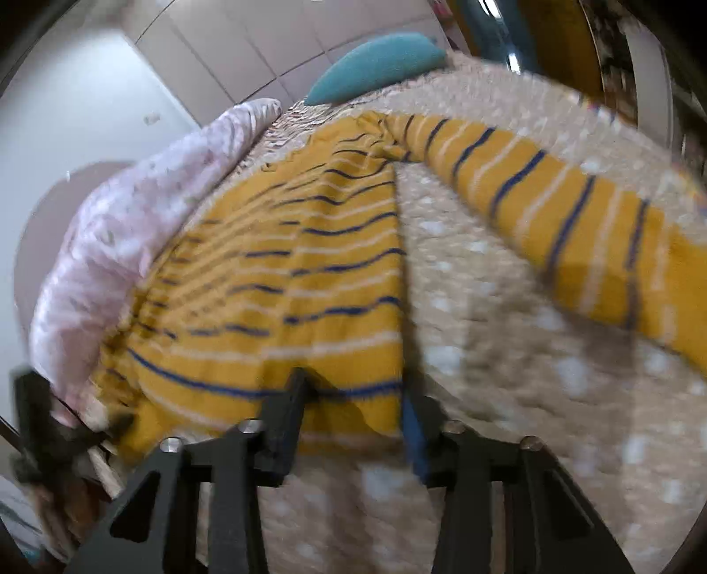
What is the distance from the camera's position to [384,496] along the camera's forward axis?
10.6 cm

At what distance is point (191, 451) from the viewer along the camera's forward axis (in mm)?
64

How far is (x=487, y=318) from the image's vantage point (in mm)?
138

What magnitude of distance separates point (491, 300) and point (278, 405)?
0.13 m

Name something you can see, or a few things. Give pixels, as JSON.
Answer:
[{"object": "sweater", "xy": [273, 273]}]

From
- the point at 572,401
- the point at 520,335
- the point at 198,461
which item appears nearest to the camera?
the point at 198,461

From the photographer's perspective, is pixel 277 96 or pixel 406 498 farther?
pixel 277 96

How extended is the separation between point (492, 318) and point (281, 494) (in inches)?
6.22

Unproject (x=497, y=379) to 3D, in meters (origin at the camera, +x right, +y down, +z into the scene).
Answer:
(0.074, 0.038, 0.118)

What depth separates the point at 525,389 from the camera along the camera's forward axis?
108 mm

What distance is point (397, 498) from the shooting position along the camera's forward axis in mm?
103

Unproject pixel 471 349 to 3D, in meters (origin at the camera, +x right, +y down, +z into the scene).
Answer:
(0.065, 0.025, 0.133)

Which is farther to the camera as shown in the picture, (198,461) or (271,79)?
(271,79)

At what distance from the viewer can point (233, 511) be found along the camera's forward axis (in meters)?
0.04

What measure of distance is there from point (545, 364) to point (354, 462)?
0.361ft

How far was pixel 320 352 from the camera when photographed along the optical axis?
12.7 cm

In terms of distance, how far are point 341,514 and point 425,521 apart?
0.141 feet

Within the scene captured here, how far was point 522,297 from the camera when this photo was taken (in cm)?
13.2
